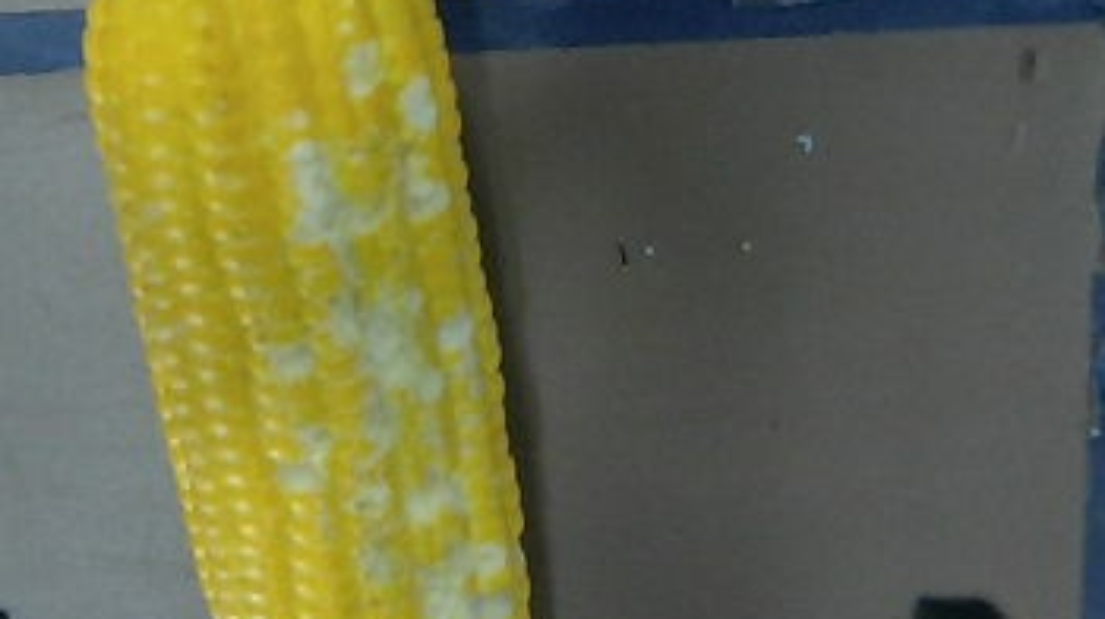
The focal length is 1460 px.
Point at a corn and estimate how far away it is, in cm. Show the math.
Location: (276, 118)
Edges: (164, 436), (497, 365)
Apparent size = √((497 − 164)² + (436 − 365)²) = 340 px
Physical size ≈ 4.8 cm
Depth = focal length × physical size ÷ apparent size = 1460 × 4.8 ÷ 340 = 20.6 cm
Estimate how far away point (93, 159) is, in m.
0.237
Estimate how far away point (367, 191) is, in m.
0.193
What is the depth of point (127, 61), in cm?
19.6
